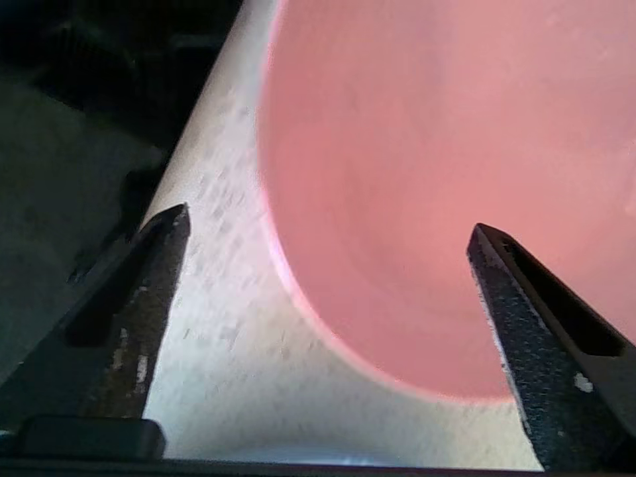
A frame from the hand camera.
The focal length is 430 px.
Estimate the distance between the camera and the plate at (460, 146).
Options: 18 centimetres | 37 centimetres | 78 centimetres | 164 centimetres
18 centimetres
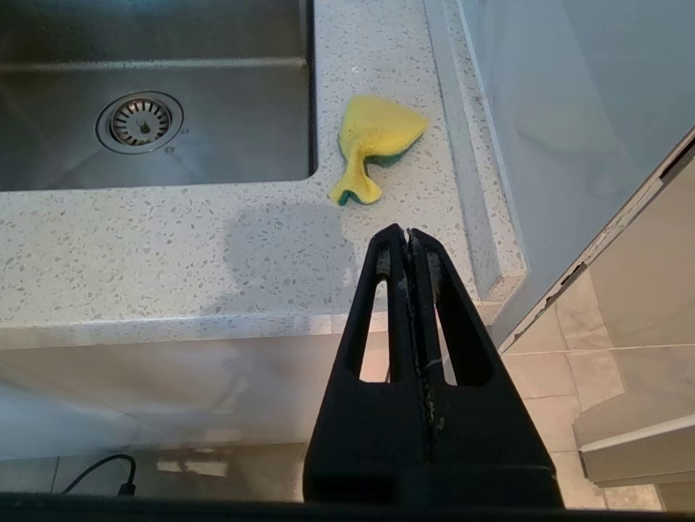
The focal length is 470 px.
Estimate the distance between the camera and pixel (565, 84).
Options: 22 centimetres | 93 centimetres | 45 centimetres
22 centimetres
